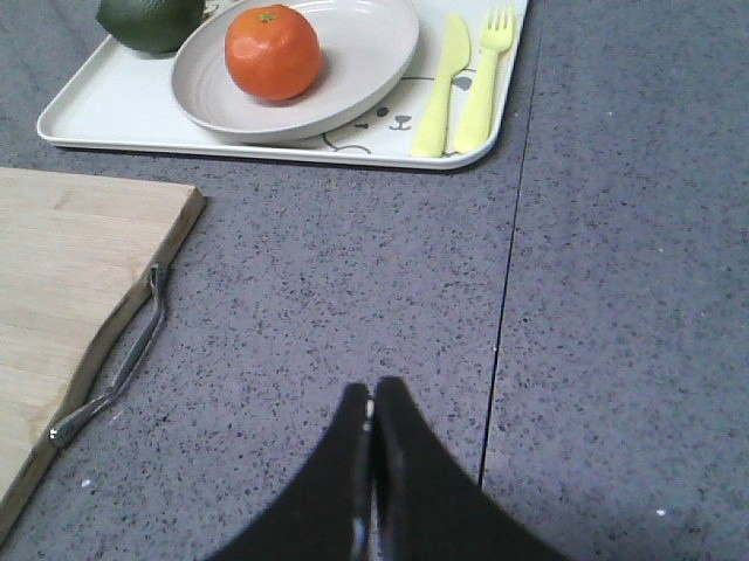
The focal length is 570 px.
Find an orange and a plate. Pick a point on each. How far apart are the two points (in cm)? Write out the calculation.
Orange: pixel (272, 47), depth ≈ 40.7 cm
Plate: pixel (368, 37), depth ≈ 48.7 cm
Difference in the image plane ≈ 7.7 cm
Depth difference = 48.7 - 40.7 = 8.0 cm
Total distance = sqrt(difference in the image plane^2 + depth difference^2) = sqrt(7.7^2 + 8.0^2) = 11.1 cm
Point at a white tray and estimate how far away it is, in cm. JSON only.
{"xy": [115, 105], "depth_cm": 49.4}
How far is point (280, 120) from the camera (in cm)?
43.8
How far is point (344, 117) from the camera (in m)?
0.40
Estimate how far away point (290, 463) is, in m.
0.28
